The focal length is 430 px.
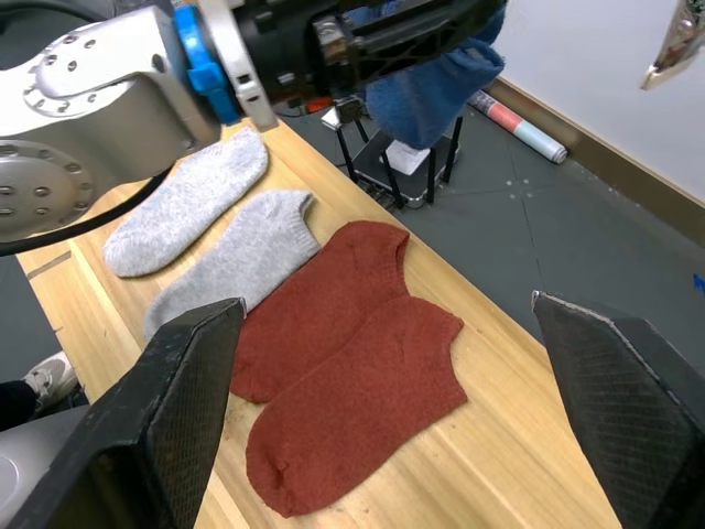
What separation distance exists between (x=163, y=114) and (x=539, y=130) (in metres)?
1.204

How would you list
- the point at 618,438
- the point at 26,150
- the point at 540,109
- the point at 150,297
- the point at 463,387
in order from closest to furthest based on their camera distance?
the point at 618,438 → the point at 26,150 → the point at 463,387 → the point at 150,297 → the point at 540,109

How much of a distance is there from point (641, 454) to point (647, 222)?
1.193 meters

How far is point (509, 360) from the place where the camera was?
1.037ft

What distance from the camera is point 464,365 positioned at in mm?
318

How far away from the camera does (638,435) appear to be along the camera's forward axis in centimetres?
6.7

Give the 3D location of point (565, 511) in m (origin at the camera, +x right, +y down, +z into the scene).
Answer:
(0.131, 0.154, 0.266)

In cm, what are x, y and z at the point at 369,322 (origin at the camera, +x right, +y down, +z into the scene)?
(1.3, 4.6, 33.3)

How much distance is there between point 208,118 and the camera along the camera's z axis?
0.184m

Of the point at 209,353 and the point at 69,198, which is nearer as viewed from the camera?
the point at 209,353

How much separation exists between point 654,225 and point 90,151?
47.31 inches

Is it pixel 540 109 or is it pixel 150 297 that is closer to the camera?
pixel 150 297

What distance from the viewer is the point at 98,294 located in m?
0.385

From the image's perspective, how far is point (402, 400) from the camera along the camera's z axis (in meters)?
0.305

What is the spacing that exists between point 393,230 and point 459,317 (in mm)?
91

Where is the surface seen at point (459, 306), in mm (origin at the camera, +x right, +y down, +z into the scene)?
(84, 35, 342)

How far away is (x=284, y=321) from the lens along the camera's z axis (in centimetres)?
34.4

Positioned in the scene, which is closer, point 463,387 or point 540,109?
point 463,387

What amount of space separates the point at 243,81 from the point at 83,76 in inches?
2.35

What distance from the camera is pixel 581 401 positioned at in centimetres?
8.4

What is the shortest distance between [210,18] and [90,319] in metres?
0.311

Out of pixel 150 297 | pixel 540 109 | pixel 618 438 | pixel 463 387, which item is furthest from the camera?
pixel 540 109

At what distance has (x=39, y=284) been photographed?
0.398 meters
